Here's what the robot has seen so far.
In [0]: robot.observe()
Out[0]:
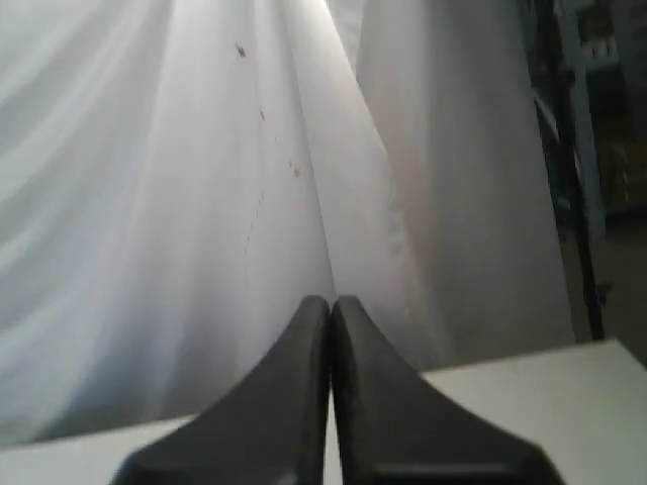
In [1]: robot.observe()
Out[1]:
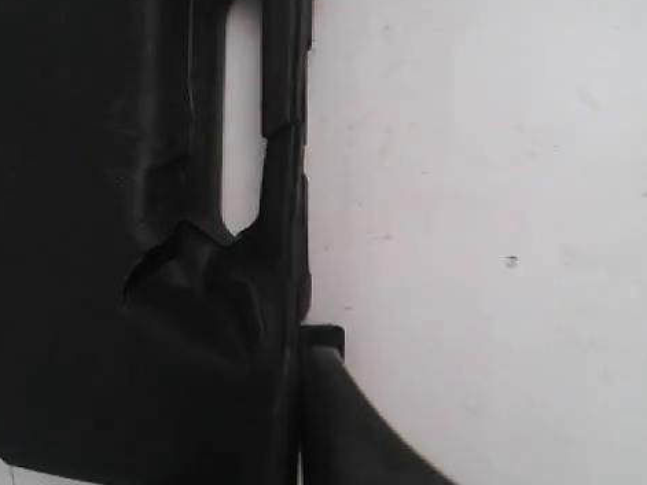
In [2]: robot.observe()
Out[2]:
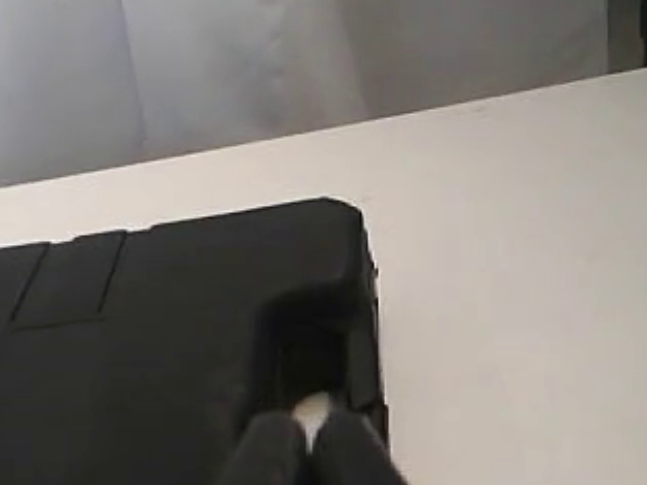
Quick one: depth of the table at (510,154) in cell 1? 26.3 centimetres
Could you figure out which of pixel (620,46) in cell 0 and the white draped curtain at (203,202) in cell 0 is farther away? pixel (620,46) in cell 0
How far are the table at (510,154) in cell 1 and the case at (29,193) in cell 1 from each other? 17.9 centimetres
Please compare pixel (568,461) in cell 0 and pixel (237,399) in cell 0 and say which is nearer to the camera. pixel (237,399) in cell 0
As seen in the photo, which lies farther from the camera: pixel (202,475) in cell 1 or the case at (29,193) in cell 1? the case at (29,193) in cell 1
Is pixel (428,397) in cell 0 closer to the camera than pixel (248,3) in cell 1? yes
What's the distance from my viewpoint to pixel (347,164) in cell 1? 27.6 centimetres
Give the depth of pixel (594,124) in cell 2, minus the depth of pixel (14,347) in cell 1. 42.2 centimetres
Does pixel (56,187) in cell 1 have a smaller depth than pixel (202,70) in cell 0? yes
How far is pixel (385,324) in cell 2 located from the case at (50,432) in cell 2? 19.0 centimetres
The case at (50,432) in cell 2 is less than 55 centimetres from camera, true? yes
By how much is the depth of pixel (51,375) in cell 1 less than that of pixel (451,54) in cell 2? 62.5 centimetres
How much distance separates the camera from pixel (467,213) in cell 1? 26.7 centimetres
